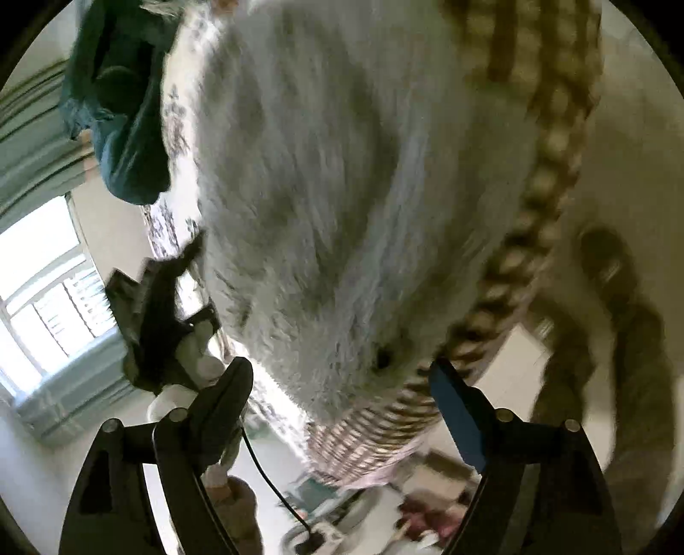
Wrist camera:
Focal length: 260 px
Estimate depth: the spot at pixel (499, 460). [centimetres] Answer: It's 5.4 centimetres away.
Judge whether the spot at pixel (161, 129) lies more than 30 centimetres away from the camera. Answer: Yes
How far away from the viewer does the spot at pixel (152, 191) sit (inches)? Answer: About 24.8 inches.
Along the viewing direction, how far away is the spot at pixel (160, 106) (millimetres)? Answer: It's about 471 millimetres away.
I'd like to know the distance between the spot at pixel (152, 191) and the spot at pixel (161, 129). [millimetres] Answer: Around 198 millimetres.
